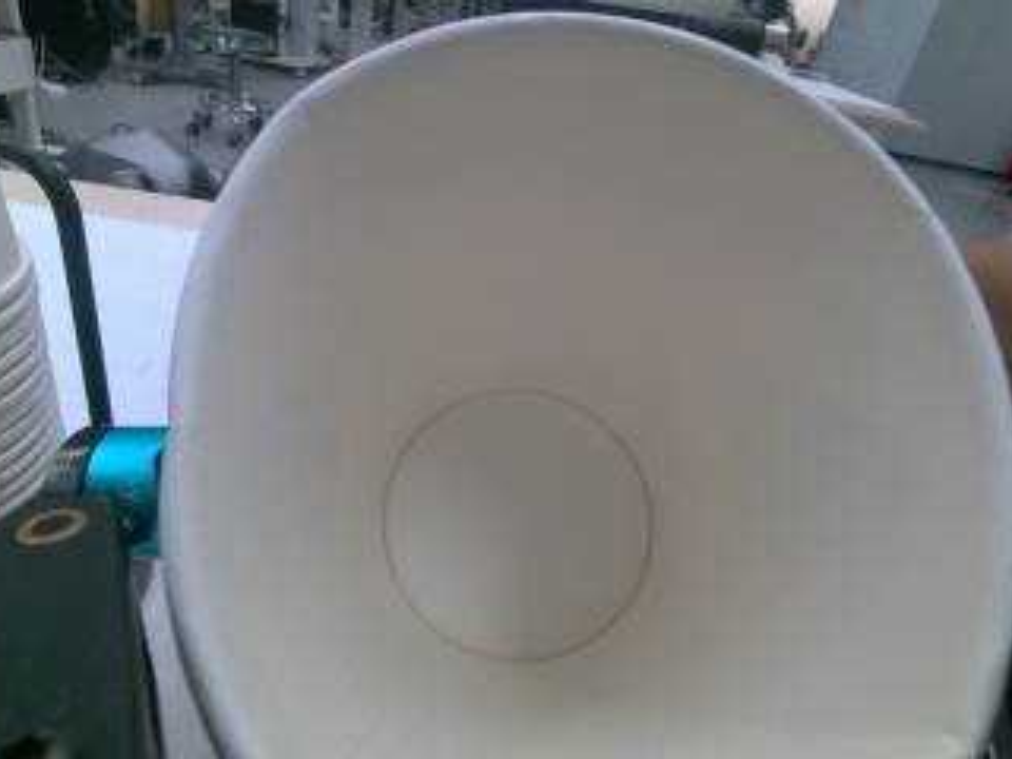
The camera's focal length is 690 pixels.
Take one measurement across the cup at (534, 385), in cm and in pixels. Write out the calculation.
True size ~ 8.8 cm
Opposite edges: (172, 385), (1007, 385)
Apparent size = 1007 - 172 = 835 px
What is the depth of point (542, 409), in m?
0.137
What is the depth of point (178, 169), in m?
1.751
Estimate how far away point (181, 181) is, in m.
1.743
